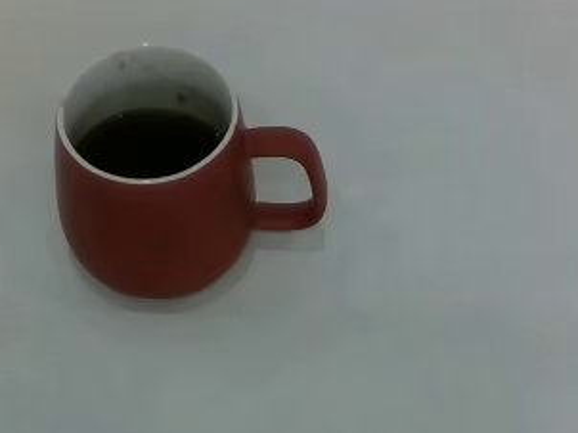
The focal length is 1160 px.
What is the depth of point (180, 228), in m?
0.517
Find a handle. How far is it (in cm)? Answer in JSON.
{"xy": [265, 142], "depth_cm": 52.7}
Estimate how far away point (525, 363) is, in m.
0.550
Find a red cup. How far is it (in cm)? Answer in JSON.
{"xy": [154, 238], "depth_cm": 51.8}
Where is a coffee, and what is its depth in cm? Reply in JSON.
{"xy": [142, 142], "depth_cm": 55.2}
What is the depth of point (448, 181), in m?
0.606
